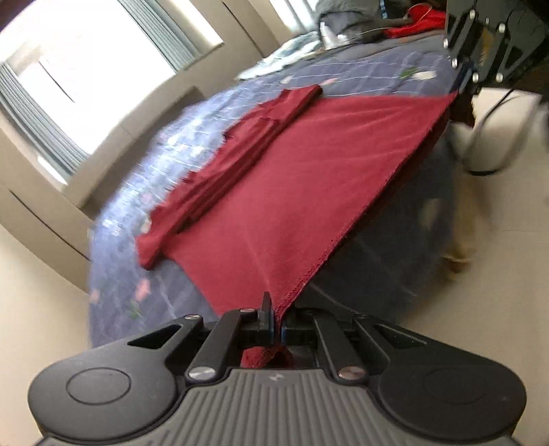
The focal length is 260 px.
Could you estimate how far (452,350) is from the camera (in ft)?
0.201

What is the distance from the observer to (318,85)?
1.470 ft

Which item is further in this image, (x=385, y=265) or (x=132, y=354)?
(x=385, y=265)

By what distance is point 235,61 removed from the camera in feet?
6.230

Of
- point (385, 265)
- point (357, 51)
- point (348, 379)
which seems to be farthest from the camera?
point (357, 51)

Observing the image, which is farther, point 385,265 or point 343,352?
point 385,265

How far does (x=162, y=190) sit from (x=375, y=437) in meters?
0.782

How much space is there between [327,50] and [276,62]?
38.4 cm

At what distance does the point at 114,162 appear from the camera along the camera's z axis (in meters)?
1.616

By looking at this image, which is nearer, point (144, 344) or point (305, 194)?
point (144, 344)

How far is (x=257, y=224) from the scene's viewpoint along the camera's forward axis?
293 millimetres

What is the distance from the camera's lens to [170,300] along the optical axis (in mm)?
339

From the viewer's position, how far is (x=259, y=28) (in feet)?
6.162

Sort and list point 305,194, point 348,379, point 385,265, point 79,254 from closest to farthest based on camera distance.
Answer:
point 348,379
point 385,265
point 305,194
point 79,254

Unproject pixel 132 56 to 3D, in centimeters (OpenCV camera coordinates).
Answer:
(-141.6, -178.0, 171.5)

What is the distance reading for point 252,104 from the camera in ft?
2.397

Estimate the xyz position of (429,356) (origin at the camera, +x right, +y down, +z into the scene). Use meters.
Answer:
(0.048, 0.037, 0.063)

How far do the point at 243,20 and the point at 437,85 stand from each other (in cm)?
239.5

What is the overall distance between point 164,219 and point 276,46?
2.502m

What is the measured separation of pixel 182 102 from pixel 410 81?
2.029 meters

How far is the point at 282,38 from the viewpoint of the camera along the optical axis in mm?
1961

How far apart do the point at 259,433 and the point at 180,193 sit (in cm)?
45.7

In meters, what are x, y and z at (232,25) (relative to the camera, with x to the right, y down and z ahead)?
(-0.417, -1.970, 1.722)
